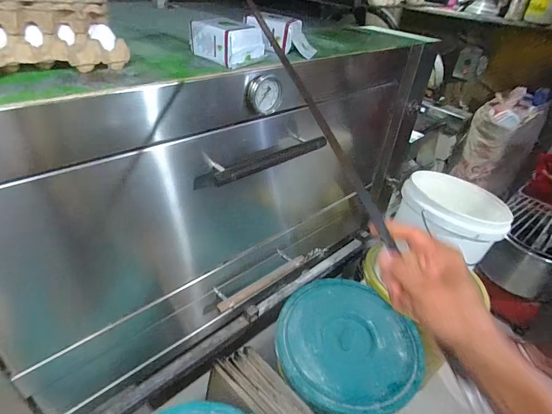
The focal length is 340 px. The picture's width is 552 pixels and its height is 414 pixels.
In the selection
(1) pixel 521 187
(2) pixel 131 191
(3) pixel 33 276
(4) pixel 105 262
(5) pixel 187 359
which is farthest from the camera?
(1) pixel 521 187

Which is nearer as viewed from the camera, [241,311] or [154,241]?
[241,311]

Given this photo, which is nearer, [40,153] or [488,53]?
[40,153]

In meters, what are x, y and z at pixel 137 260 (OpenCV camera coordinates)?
(-0.611, 0.235, 1.488)

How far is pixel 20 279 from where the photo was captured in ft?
3.69

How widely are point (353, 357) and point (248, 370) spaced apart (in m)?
0.32

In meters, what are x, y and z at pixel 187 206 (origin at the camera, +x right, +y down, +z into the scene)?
(-0.465, -0.001, 1.770)

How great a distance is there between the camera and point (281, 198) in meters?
1.72

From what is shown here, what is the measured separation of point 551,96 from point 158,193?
6.658 ft

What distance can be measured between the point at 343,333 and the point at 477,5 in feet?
6.14

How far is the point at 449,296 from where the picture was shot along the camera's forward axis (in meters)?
0.29

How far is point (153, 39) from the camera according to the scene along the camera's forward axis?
0.81m

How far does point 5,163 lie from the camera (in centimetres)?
116.0

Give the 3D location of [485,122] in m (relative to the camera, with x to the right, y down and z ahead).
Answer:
(1.120, -0.452, 1.805)

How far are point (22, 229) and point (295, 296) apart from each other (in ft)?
3.13

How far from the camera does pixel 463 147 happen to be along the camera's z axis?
1948mm

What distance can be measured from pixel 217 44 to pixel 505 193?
1.79 meters

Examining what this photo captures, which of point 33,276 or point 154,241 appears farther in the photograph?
point 154,241

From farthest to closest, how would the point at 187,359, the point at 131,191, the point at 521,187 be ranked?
the point at 521,187 → the point at 131,191 → the point at 187,359

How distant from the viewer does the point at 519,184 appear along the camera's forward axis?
1.71 m

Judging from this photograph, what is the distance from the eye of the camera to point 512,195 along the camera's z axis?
1769 mm

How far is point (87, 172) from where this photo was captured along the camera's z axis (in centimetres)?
135.3

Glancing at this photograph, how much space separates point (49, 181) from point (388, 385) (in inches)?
51.52
